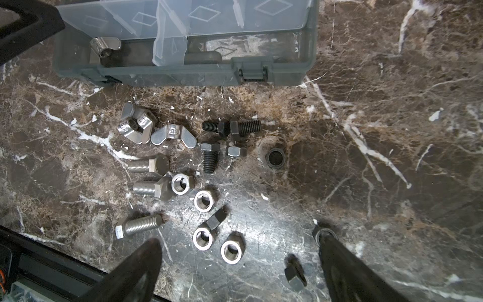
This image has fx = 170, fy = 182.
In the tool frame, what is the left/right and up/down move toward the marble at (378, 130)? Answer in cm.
The in-plane displacement from the gripper axis to the marble at (378, 130) amounts to 13.9 centimetres to the right and 2.7 centimetres up.

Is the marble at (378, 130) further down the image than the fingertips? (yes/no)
No.

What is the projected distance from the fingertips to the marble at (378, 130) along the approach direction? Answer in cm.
About 10.2 centimetres, forward only.

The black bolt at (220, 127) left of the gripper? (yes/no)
Yes.

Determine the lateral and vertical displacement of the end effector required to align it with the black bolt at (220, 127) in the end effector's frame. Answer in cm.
You'd move 2.4 centimetres to the left and 2.4 centimetres up.

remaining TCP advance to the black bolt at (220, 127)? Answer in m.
0.117 metres in the pointing direction.

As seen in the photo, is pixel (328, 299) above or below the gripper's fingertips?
In the photo, pixel (328, 299) is below the gripper's fingertips.

